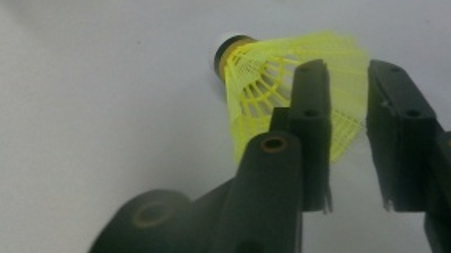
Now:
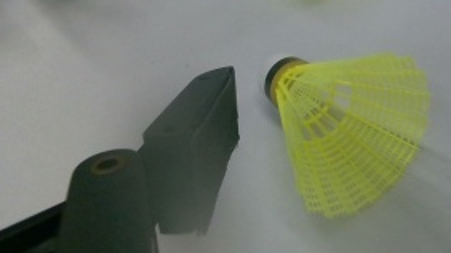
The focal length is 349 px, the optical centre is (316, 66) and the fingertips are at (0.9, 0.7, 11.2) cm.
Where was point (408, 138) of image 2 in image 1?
[352, 116]
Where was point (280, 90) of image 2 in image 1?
[228, 67]
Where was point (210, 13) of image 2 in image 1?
out of view
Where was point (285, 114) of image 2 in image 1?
[230, 91]
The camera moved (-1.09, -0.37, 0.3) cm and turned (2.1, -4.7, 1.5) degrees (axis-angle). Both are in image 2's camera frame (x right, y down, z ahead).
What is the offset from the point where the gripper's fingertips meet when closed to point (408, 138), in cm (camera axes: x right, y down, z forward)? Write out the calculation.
Match in image 1: (352, 116)
Lens distortion: small
With the camera's turn undone = (352, 116) rotated by (-2.1, 4.7, -1.5) degrees = (383, 128)
Parallax in x = 383 − 408 = -25 px
Pixels from centre = 383 − 316 = 67 px
Depth = (focal length × move right − pixels from centre × move ahead) / parallax = (349 × (-1.09) − 67 × 0.3) / (-25) = (-380.41 − 20.1) / (-25) = -400.51 / (-25) = 16.0 cm
Right of the camera = (x − centre x) × depth / focal length = (408 − 316) × 16.0 / 349 = 4.2 cm
Down from the camera = (y − centre y) × depth / focal length = (138 − 66) × 16.0 / 349 = 3.3 cm
Offset = (right, down, depth) − fingertips = (4.2, 3.3, 16.0) − (0.9, 0.7, 11.2) = (3.3, 2.6, 4.8) cm
Is that point where the fingertips would close? no
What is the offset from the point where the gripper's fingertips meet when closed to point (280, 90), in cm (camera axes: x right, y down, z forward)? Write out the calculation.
Match in image 1: (228, 67)
Lens distortion: small
With the camera's turn undone = (228, 67) rotated by (-2.1, 4.7, -1.5) degrees = (258, 82)
Parallax in x = 258 − 280 = -22 px
Pixels from centre = 258 − 316 = -58 px
Depth = (focal length × move right − pixels from centre × move ahead) / parallax = (349 × (-1.09) − (-58) × 0.3) / (-22) = (-380.41 − (-17.4)) / (-22) = -363.01 / (-22) = 16.5 cm
Right of the camera = (x − centre x) × depth / focal length = (280 − 316) × 16.5 / 349 = -1.7 cm
Down from the camera = (y − centre y) × depth / focal length = (90 − 66) × 16.5 / 349 = 1.1 cm
Offset = (right, down, depth) − fingertips = (-1.7, 1.1, 16.5) − (0.9, 0.7, 11.2) = (-2.6, 0.4, 5.3) cm
Is that point where the fingertips would close? no
